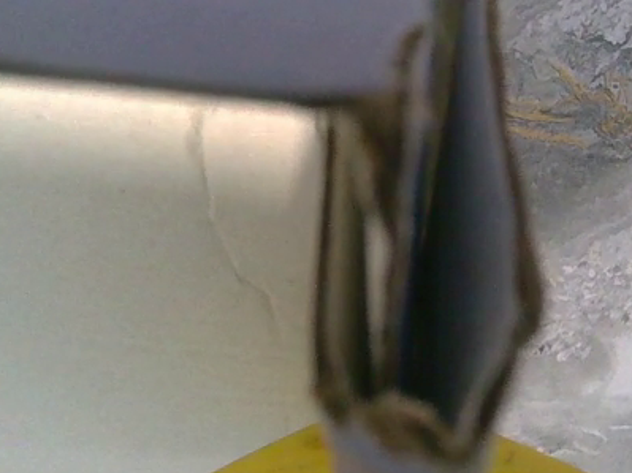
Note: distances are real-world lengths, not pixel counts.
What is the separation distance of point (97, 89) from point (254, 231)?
0.04 metres

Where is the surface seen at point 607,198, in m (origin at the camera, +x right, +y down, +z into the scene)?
(0.071, -0.009, 0.144)

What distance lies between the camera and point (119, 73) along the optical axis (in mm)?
121

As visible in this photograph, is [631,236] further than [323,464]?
Yes

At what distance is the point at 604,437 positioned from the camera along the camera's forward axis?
6.02 inches

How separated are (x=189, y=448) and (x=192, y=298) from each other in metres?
0.04

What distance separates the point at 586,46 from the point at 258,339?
10.1 centimetres

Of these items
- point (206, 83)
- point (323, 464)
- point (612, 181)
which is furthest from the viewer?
point (612, 181)

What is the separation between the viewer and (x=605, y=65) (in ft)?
0.46

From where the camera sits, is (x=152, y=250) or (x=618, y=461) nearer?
(x=152, y=250)

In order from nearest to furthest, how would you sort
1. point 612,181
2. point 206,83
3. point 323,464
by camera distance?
point 323,464, point 206,83, point 612,181

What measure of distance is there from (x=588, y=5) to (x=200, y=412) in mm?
128

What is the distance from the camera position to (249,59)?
121 mm

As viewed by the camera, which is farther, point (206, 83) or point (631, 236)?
point (631, 236)

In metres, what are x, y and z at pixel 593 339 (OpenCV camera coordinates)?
(0.069, 0.026, 0.149)

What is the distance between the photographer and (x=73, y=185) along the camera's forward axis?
12.6 centimetres

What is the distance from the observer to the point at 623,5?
138 millimetres

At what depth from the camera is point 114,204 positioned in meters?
0.13

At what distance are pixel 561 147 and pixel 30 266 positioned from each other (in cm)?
11.9

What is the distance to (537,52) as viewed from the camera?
0.14 m

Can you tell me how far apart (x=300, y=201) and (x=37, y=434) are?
77 mm

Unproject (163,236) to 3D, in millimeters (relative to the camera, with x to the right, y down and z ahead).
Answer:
(-30, 0, 127)

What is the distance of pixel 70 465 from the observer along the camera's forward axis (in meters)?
0.14
